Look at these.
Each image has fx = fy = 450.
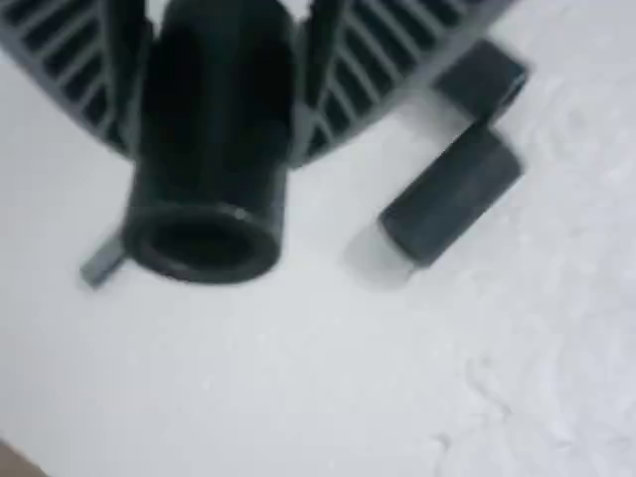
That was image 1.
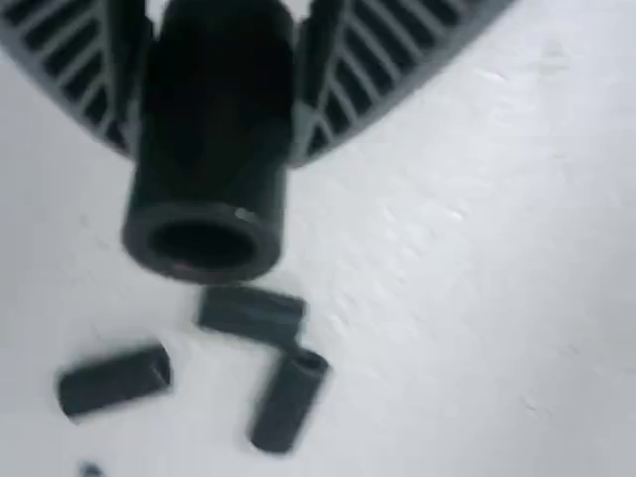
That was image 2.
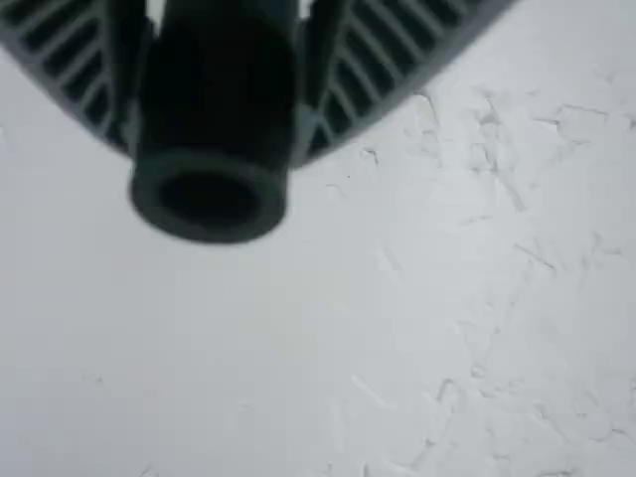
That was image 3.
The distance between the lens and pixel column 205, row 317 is 10 inches.
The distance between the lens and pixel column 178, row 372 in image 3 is 10 inches.
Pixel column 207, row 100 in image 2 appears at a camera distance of 2 inches.
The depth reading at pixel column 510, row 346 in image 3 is 10 inches.
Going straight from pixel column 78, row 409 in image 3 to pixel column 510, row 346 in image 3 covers 10 inches.
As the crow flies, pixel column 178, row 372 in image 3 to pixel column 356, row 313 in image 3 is 4 inches.
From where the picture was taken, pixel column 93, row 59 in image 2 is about 2 inches away.
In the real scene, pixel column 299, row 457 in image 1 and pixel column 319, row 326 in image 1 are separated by 3 inches, point to point.
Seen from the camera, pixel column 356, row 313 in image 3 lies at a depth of 10 inches.
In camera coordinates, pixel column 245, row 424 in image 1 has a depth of 10 inches.
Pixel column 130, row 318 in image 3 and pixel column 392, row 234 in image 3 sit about 6 inches from each other.
